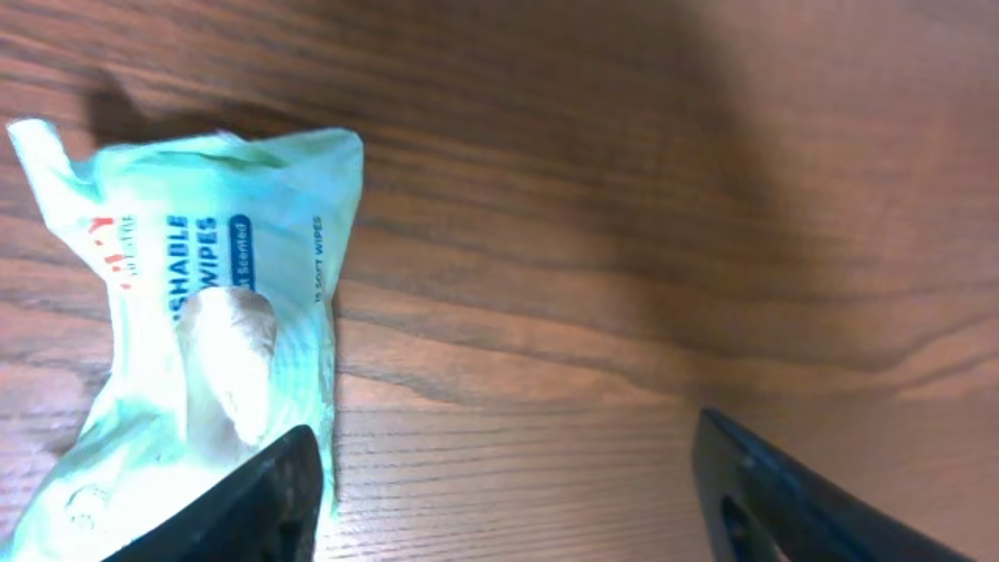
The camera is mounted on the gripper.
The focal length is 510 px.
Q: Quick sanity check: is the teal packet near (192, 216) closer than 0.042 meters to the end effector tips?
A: no
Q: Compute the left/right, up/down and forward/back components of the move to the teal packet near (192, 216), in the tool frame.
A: left: 0.069 meters, up: 0.036 meters and forward: 0.038 meters
